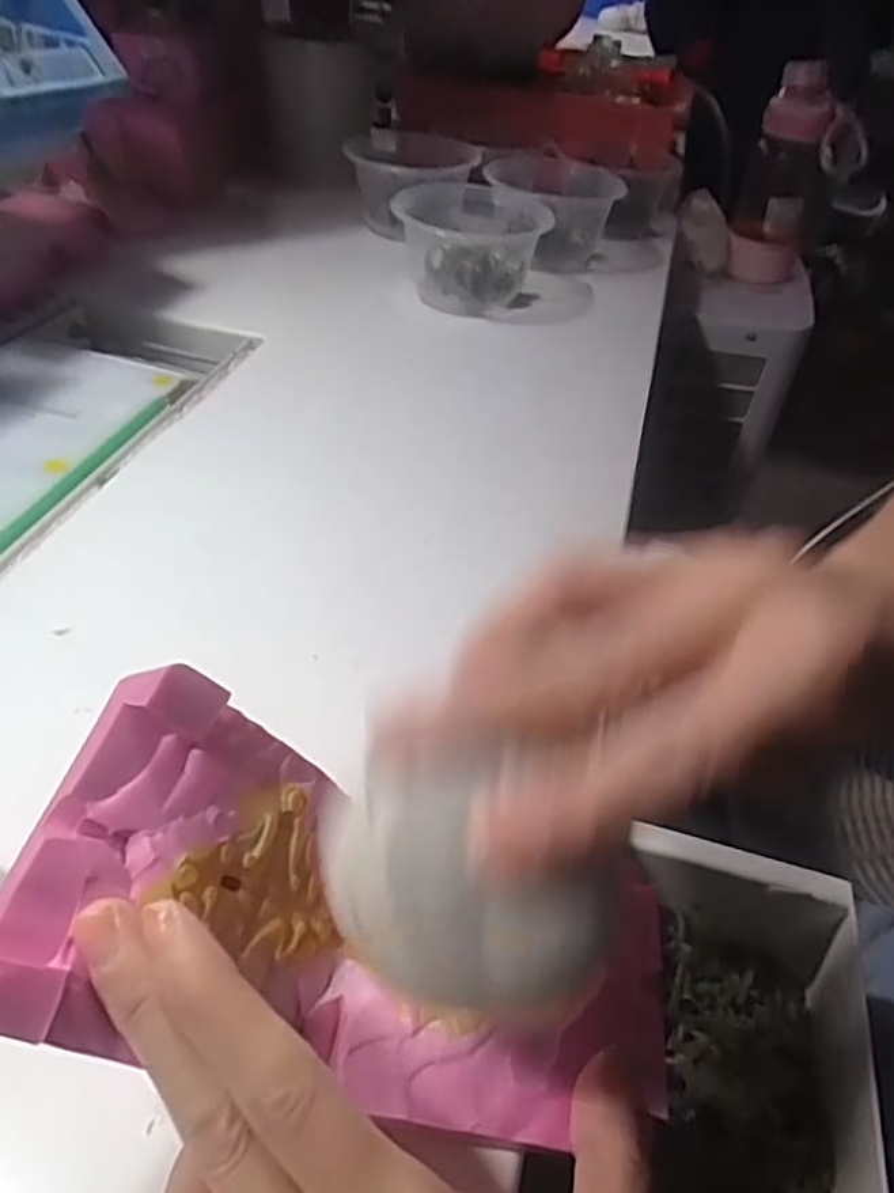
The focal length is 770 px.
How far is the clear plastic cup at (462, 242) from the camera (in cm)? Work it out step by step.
Endpoints: (393, 214), (552, 214)
Physical size ≈ 12.0 cm
Apparent size = 552 - 393 = 159 px
Depth = focal length × physical size / apparent size = 770 × 12.0 / 159 = 58.1 cm
